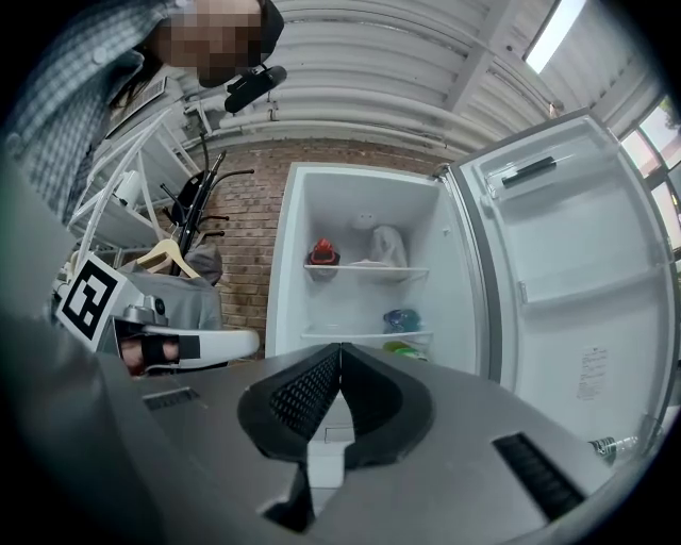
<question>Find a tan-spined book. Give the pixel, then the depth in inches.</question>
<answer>not visible</answer>
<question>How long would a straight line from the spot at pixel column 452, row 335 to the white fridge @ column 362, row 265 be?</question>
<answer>13.1 inches</answer>
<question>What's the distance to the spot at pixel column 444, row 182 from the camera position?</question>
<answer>16.3 inches</answer>
